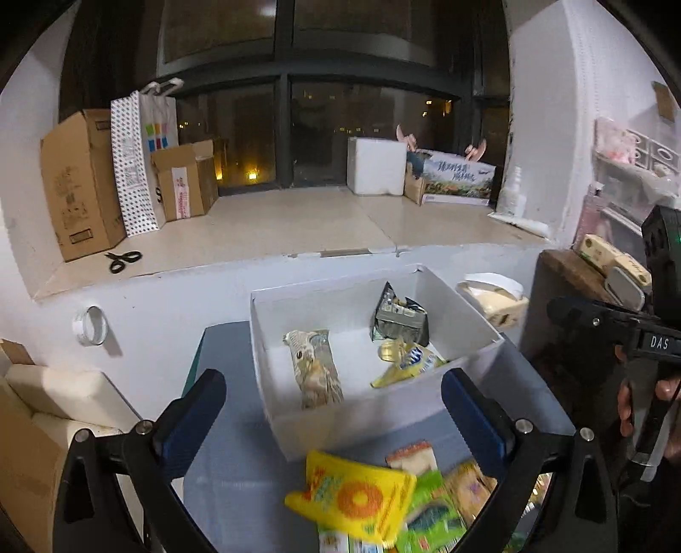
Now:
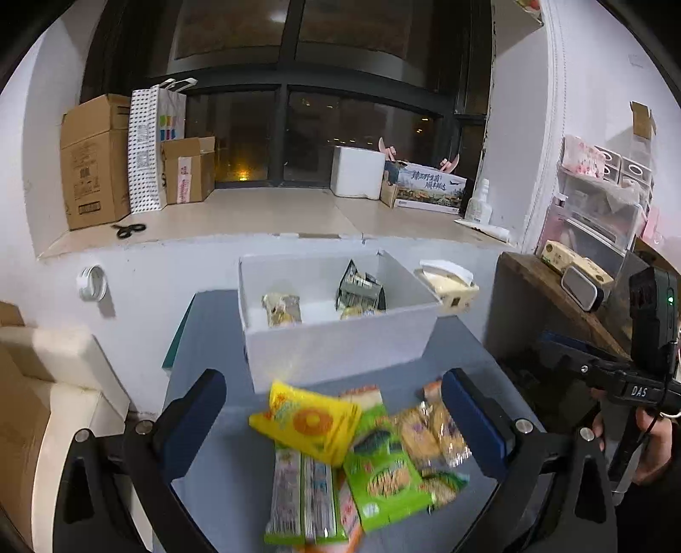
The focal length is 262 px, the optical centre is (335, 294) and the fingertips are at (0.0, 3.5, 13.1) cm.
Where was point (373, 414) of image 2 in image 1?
[429, 485]
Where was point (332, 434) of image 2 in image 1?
[383, 513]
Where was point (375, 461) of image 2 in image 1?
[431, 538]
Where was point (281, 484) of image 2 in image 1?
out of view
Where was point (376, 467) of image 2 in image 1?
[431, 543]
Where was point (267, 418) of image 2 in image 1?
[306, 498]
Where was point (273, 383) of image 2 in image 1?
[309, 453]
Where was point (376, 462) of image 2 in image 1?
[432, 538]
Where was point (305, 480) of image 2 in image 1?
out of view
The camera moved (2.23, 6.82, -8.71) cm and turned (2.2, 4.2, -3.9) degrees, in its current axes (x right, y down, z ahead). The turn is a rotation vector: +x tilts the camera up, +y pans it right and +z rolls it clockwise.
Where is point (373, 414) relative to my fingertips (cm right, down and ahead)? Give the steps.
Match in image 1: (429, 485)
Lens distortion: too large to triangulate
Depth ≈ 29.1 cm
Right of the camera ≈ 4.6 cm
Down from the camera ≈ 14.4 cm
Offset = (right, down, depth) − fingertips = (4.6, 14.4, 29.1) − (0.0, 3.5, 13.1) = (4.6, 10.9, 16.0) cm
Between the fingers? no
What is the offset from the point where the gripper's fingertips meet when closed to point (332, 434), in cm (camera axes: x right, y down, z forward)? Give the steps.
Match in image 1: (383, 513)
Lens distortion: too large to triangulate
Depth ≈ 27.4 cm
Right of the camera ≈ -0.4 cm
Down from the camera ≈ 16.2 cm
Offset = (right, down, depth) − fingertips = (-0.4, 16.2, 27.4) − (0.0, 3.5, 13.1) = (-0.4, 12.7, 14.3) cm
Between the fingers? no
